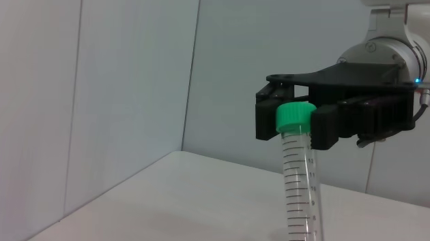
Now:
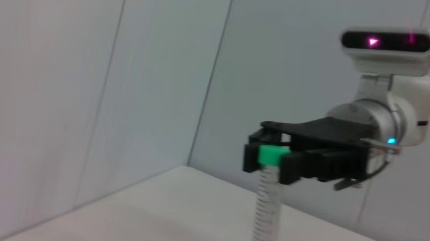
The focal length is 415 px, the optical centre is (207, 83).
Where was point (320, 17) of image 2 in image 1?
out of view
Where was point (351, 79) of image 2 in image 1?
[342, 35]
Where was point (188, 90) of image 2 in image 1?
[171, 71]
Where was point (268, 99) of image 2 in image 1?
[258, 68]
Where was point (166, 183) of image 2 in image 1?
[162, 172]
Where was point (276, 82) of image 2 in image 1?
[263, 48]
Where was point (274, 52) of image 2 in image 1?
[257, 17]
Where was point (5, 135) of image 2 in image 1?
out of view
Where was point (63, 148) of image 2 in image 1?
[38, 152]
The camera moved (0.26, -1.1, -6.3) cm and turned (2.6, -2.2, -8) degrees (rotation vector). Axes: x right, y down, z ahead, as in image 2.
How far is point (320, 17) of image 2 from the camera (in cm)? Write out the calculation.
Match in image 1: out of view, so can't triangulate
Depth by eye ≈ 85.0 cm
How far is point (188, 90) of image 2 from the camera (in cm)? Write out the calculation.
Match in image 1: (171, 71)
Lens distortion: small
Corrected for the turn = (171, 71) rotated by (-2.6, 2.2, 8) degrees = (188, 86)
Disparity in y = 86 - 90 = -4 px, too small to triangulate
Depth by eye ≈ 84.5 cm
